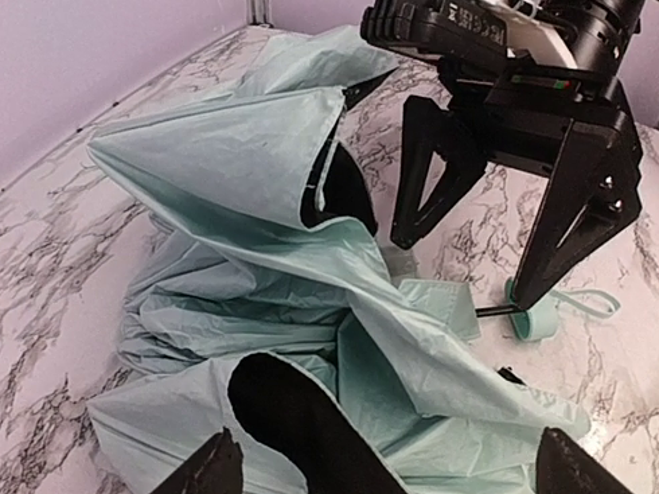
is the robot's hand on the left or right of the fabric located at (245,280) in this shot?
right

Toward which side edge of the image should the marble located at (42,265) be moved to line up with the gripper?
right

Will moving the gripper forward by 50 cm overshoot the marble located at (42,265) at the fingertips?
yep

